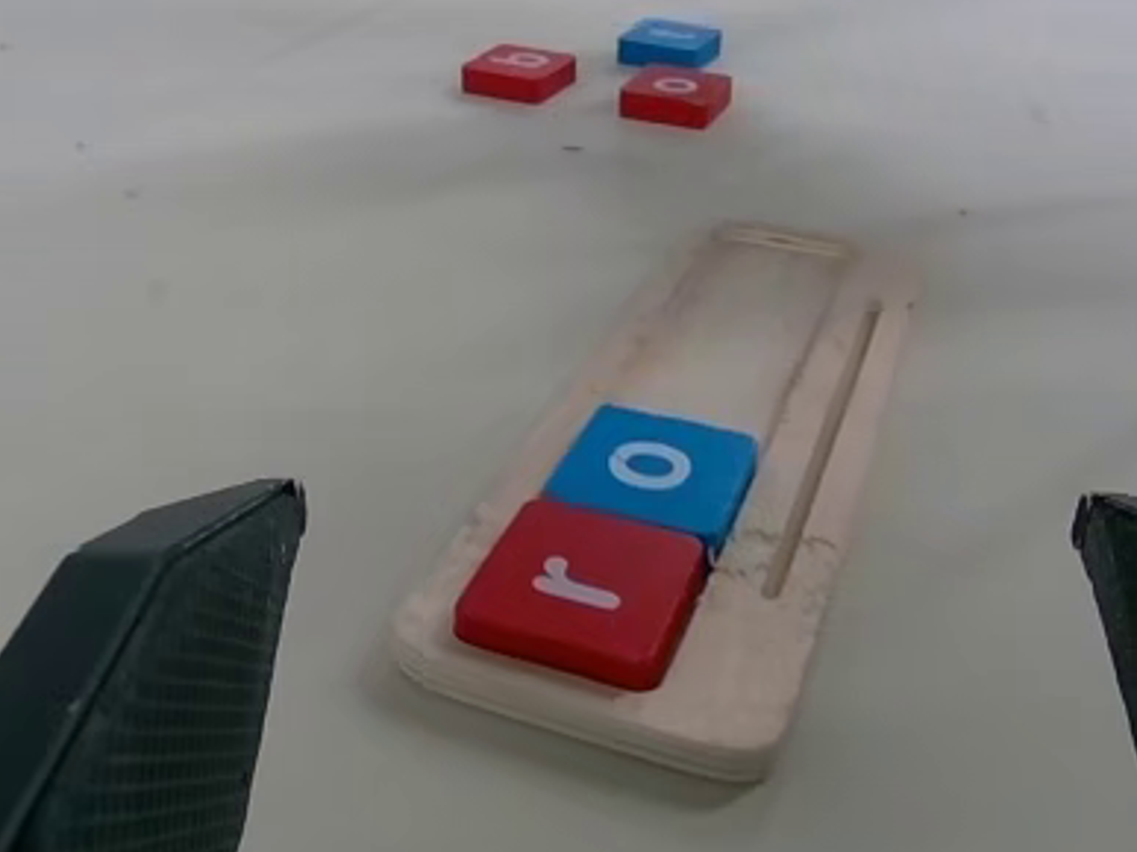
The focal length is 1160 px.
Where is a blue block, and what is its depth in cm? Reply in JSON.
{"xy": [665, 471], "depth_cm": 21.6}
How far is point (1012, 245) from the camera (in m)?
0.331
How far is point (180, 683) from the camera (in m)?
0.074
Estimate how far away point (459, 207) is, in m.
0.341
